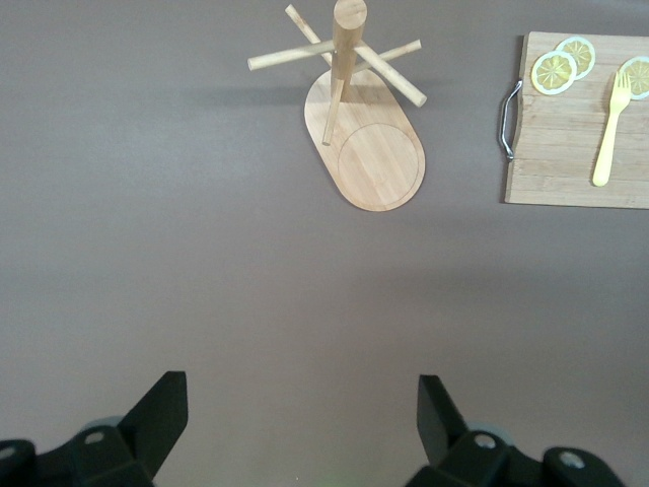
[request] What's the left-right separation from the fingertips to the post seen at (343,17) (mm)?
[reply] 21 mm to the right
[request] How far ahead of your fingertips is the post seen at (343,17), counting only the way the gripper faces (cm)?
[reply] 14.1 cm
